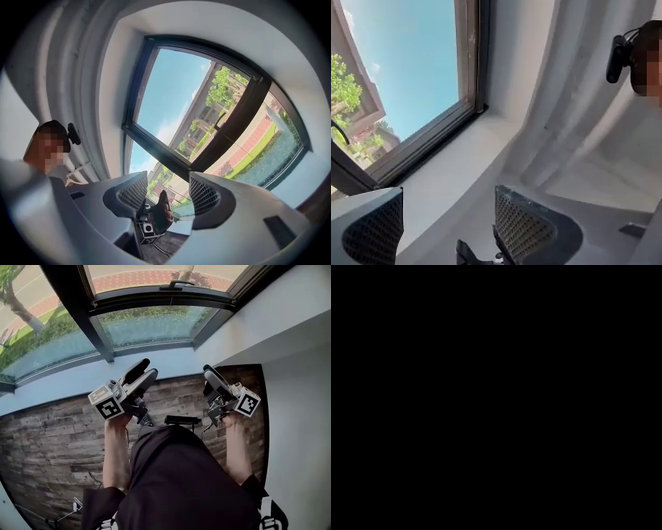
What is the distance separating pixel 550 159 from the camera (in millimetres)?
1162

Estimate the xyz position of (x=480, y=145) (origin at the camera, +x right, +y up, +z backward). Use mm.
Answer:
(-77, -68, -784)

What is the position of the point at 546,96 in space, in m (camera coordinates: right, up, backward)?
(0.282, 0.195, -0.856)

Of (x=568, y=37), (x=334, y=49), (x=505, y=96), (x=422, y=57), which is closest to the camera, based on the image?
(x=334, y=49)

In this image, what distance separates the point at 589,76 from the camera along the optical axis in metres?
0.660

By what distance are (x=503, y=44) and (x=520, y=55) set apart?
0.088 metres

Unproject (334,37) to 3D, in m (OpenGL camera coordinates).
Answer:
(-0.378, 0.230, -0.193)

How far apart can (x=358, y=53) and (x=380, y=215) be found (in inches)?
17.89

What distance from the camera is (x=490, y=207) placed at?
4.842 ft

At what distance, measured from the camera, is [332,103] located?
0.270 metres

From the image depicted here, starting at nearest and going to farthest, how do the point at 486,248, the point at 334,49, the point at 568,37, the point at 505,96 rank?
1. the point at 334,49
2. the point at 568,37
3. the point at 505,96
4. the point at 486,248

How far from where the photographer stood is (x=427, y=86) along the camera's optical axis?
0.570 m

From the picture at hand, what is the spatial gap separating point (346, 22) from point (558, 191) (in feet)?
6.778

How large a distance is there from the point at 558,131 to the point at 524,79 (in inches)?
17.48

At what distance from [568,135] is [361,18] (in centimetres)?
108.7

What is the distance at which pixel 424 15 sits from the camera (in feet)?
1.208

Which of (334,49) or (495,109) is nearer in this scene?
(334,49)

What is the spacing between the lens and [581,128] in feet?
2.828

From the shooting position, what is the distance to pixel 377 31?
283 millimetres

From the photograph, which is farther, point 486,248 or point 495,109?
point 486,248

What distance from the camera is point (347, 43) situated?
23.1 centimetres

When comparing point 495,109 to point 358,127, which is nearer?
point 358,127

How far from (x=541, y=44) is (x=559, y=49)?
0.183m
